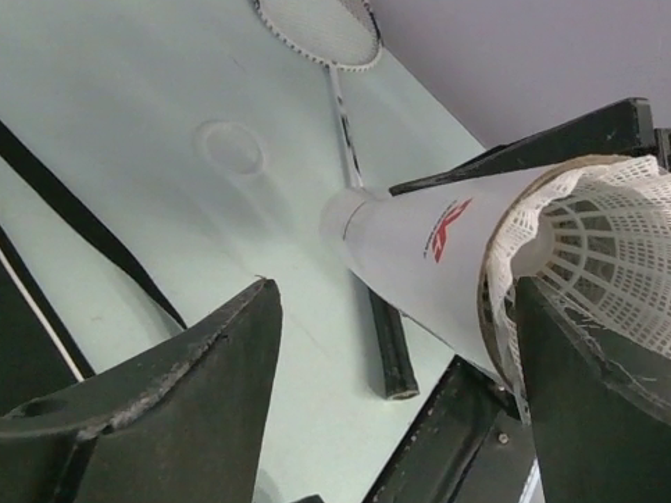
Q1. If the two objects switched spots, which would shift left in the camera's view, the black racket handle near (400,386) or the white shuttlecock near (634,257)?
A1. the white shuttlecock

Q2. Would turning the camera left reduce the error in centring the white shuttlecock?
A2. no

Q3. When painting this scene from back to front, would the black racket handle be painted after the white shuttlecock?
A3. no

